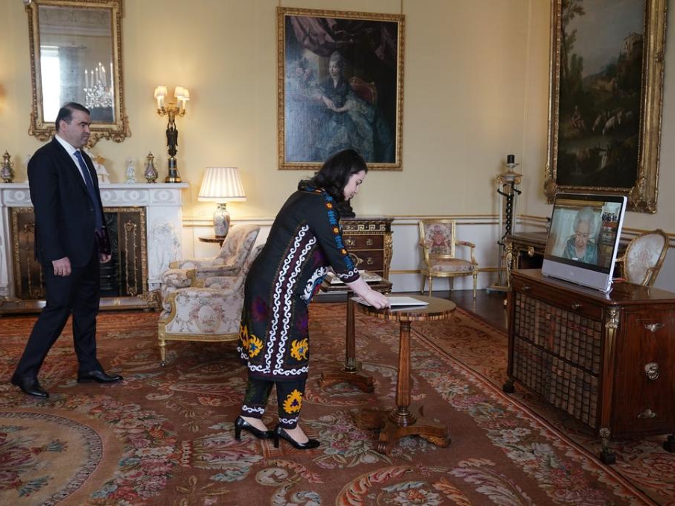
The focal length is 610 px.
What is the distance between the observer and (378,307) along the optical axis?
10.4ft

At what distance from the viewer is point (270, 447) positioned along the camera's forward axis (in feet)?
11.2

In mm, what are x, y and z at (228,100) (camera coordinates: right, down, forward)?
(-1336, -1878, 7535)

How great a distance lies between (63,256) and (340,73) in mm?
4692

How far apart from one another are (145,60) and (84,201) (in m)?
3.65

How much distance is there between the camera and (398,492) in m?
2.95

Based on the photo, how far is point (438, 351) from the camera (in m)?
5.33

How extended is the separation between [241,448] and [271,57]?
5476 mm

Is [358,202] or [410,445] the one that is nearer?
[410,445]

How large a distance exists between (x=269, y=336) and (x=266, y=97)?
200 inches

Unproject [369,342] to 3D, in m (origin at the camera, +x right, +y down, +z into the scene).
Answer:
(0.30, 0.83, 5.60)

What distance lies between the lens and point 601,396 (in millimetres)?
3285

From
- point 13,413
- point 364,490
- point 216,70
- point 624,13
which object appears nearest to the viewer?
point 364,490

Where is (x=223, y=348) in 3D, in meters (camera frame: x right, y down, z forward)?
(-1.02, 0.85, 5.47)

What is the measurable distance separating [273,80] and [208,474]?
557 centimetres

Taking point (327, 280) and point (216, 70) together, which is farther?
point (216, 70)

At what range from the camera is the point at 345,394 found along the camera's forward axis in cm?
429

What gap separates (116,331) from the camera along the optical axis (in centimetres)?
607

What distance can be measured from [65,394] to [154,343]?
1.38m

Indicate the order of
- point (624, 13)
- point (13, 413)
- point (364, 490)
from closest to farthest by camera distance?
point (364, 490)
point (13, 413)
point (624, 13)

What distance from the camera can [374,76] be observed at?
308 inches

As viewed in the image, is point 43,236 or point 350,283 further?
point 43,236

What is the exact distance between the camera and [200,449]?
340cm
